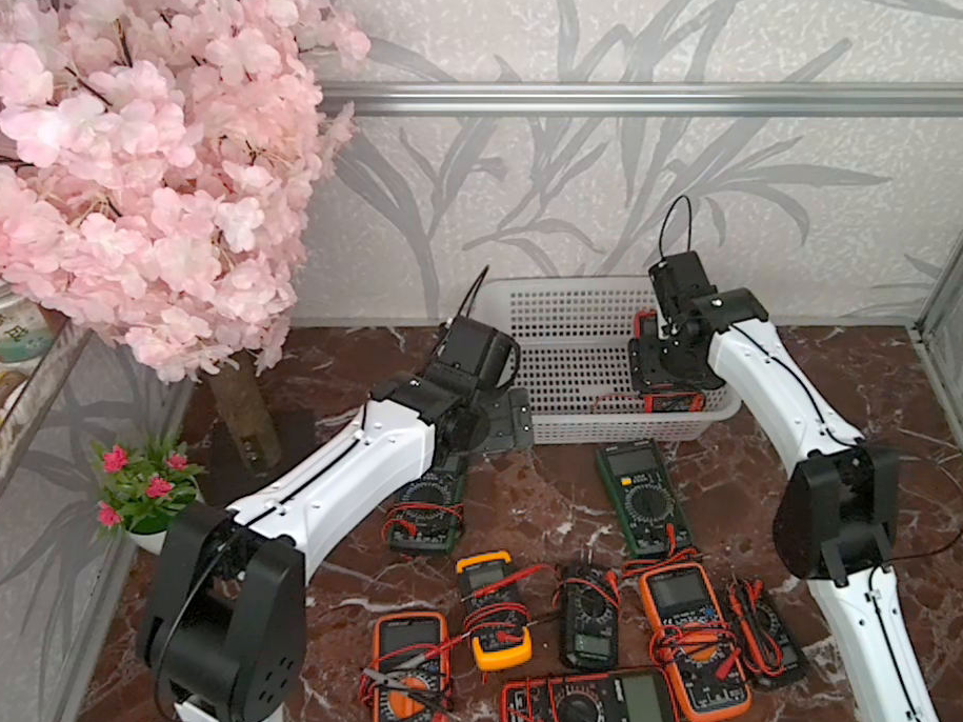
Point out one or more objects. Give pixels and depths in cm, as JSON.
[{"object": "patterned round tin", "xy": [23, 333], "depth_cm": 73.7}, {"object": "pink cherry blossom tree", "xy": [131, 135], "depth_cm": 53.3}, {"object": "small yellow multimeter", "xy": [504, 641], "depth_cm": 85.7}]
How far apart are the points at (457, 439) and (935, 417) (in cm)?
81.1
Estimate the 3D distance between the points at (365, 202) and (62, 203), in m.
0.52
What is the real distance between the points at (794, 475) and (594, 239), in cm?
58.4
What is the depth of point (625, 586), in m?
0.95
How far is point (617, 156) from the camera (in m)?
1.05
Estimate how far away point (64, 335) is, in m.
0.75
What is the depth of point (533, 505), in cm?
102.4
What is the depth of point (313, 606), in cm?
93.6
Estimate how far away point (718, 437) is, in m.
1.10
